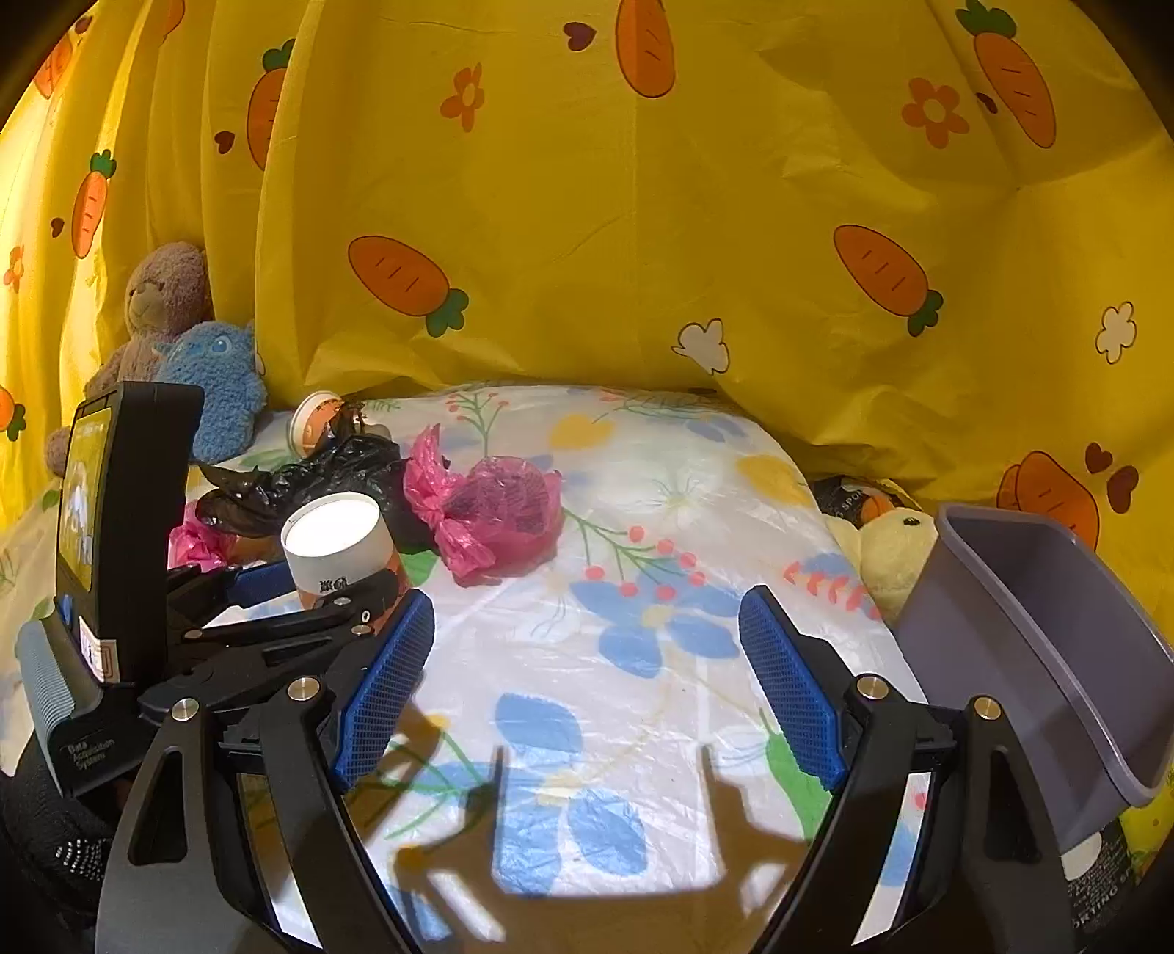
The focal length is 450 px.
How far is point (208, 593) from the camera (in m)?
0.145
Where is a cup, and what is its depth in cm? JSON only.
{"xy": [336, 541], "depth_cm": 17.7}
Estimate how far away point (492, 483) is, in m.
0.258
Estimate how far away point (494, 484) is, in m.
0.257
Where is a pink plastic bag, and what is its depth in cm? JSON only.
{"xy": [495, 521], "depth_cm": 25.7}
